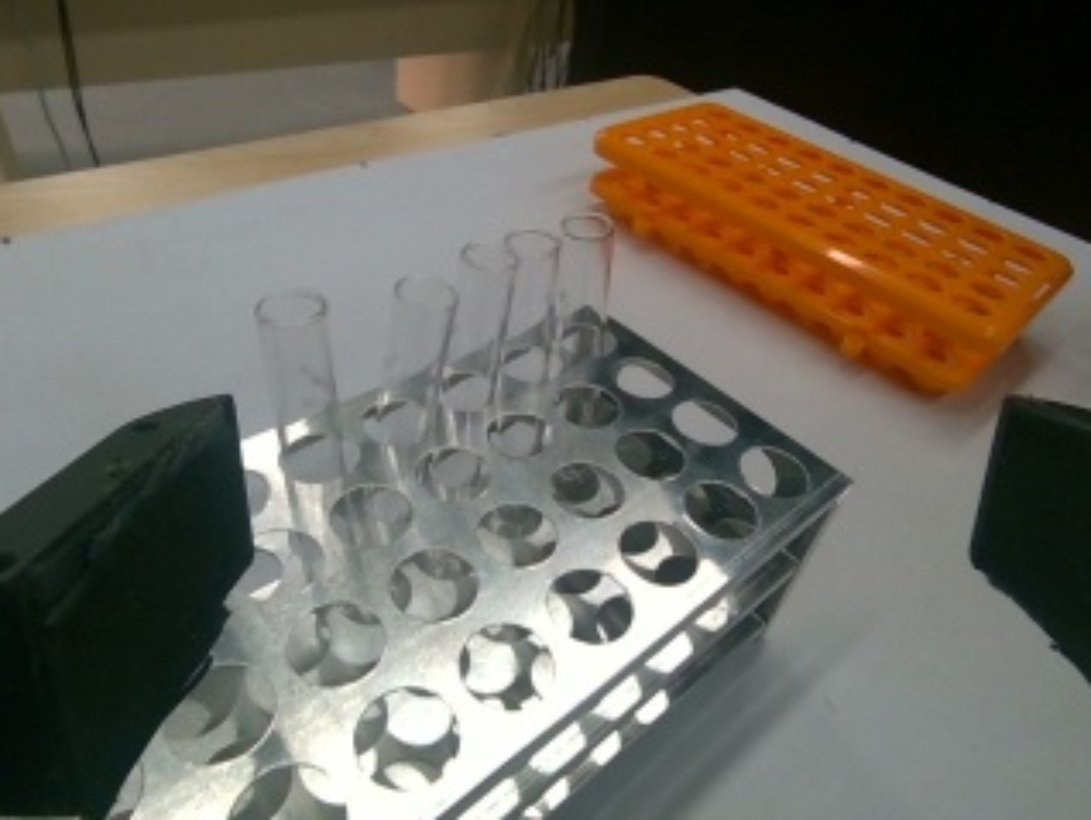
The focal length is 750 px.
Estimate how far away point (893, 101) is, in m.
1.150
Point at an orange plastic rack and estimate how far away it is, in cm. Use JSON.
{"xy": [907, 279], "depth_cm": 34.6}
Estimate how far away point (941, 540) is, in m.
0.292
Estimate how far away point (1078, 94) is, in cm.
95.7
